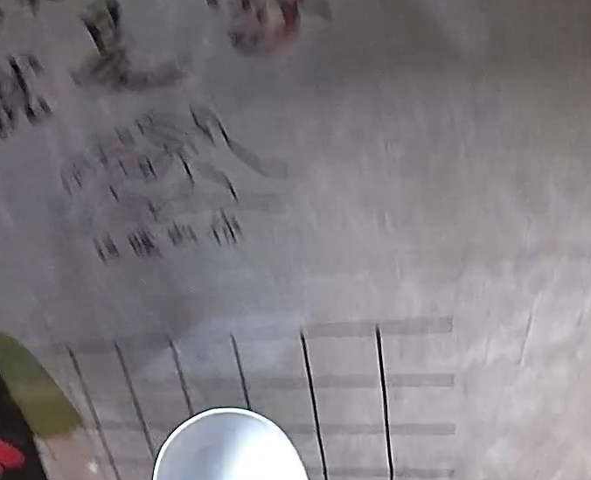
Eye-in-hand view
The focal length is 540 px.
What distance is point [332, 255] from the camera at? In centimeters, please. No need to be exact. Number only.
27
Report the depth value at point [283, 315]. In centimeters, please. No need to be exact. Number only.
28
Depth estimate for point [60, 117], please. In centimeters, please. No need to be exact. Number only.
29
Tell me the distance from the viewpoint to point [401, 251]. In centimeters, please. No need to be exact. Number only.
26
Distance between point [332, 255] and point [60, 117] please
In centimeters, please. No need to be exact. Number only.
18
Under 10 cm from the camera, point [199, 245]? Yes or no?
no
